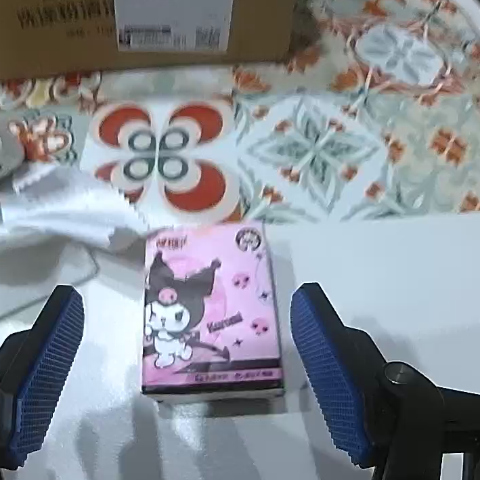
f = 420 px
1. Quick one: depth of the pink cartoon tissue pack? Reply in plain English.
The depth is 154mm.
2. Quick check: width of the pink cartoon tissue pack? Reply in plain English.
Roughly 52mm.
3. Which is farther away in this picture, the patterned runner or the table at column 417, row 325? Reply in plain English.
It would be the patterned runner.
